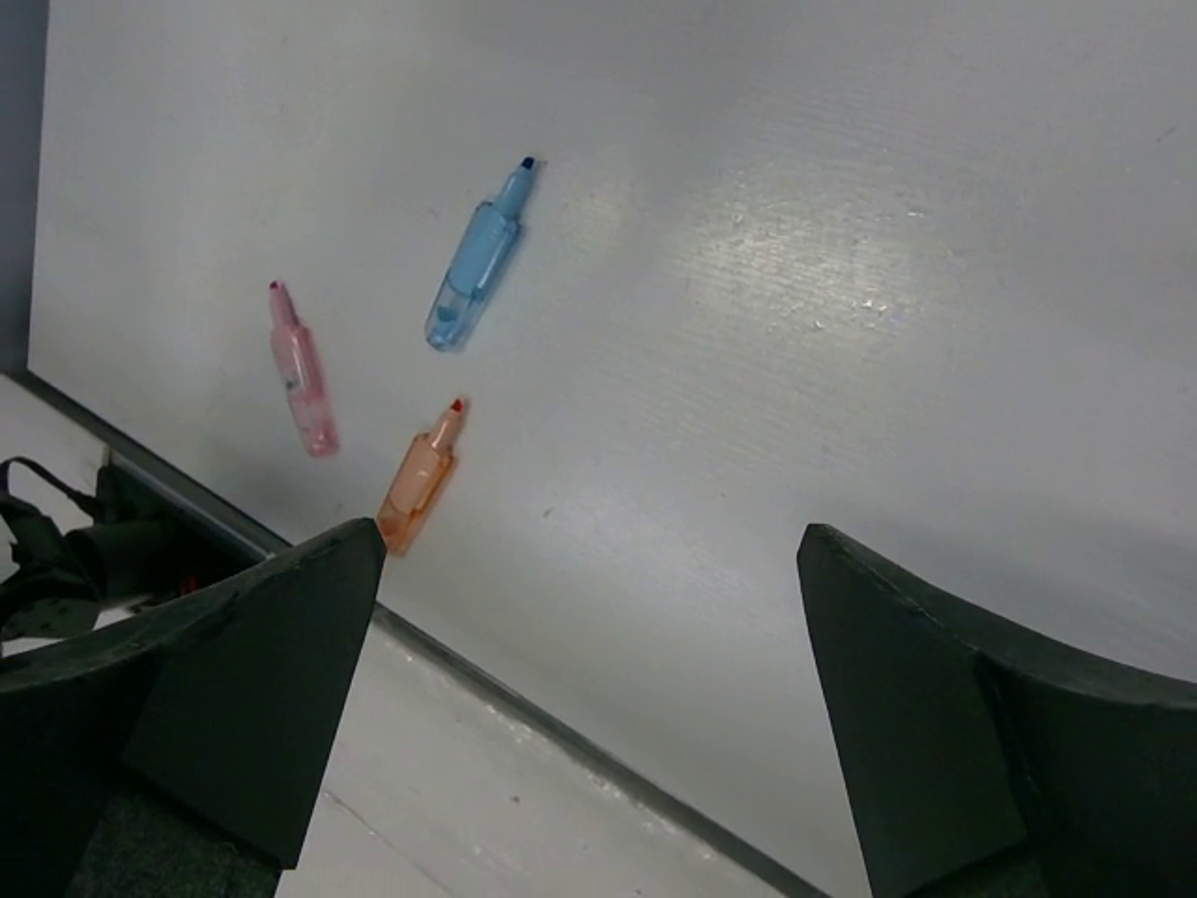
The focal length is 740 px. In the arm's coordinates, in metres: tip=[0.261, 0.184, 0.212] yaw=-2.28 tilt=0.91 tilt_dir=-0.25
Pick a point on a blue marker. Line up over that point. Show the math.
Blue marker: at (492, 234)
Where the gripper would land: (827, 455)
Error right in the picture ≈ -0.167 m
Error up in the picture ≈ 0.106 m
Picture right, in the arm's axes = (cos(yaw), sin(yaw)) = (cos(-2.28), sin(-2.28)) = (-0.651, -0.759)
Picture up, in the arm's axes = (-sin(yaw), cos(yaw)) = (0.759, -0.651)
Move = error right × picture right + error up × picture up = -0.167 × (-0.651, -0.759) + 0.106 × (0.759, -0.651) = (0.189, 0.058) m
Goal = tip + move = (0.261, 0.184) + (0.189, 0.058) = (0.450, 0.242) m
Length of the move = √(0.189² + 0.058²) = 0.198 m
Lined up already (within 0.02 m)? 0.198 ≥ 0.02, so no
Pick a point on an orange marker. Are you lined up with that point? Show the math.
Orange marker: at (431, 463)
Where the gripper would land: (827, 455)
Error right in the picture ≈ -0.218 m
Error up in the picture ≈ -0.015 m
Picture right, in the arm's axes = (cos(yaw), sin(yaw)) = (cos(-2.28), sin(-2.28)) = (-0.651, -0.759)
Picture up, in the arm's axes = (-sin(yaw), cos(yaw)) = (0.759, -0.651)
Move = error right × picture right + error up × picture up = -0.218 × (-0.651, -0.759) + (-0.015) × (0.759, -0.651) = (0.131, 0.175) m
Goal = tip + move = (0.261, 0.184) + (0.131, 0.175) = (0.392, 0.359) m
Length of the move = √(0.131² + 0.175²) = 0.219 m
Lined up (within 0.02 m)? 0.219 ≥ 0.02, so no
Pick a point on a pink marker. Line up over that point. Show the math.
Pink marker: at (292, 341)
Where the gripper would land: (827, 455)
Error right in the picture ≈ -0.331 m
Error up in the picture ≈ 0.056 m
Picture right, in the arm's axes = (cos(yaw), sin(yaw)) = (cos(-2.28), sin(-2.28)) = (-0.651, -0.759)
Picture up, in the arm's axes = (-sin(yaw), cos(yaw)) = (0.759, -0.651)
Move = error right × picture right + error up × picture up = -0.331 × (-0.651, -0.759) + 0.056 × (0.759, -0.651) = (0.258, 0.215) m
Goal = tip + move = (0.261, 0.184) + (0.258, 0.215) = (0.519, 0.399) m
Length of the move = √(0.258² + 0.215²) = 0.336 m
Lined up already (within 0.02 m)? 0.336 ≥ 0.02, so no
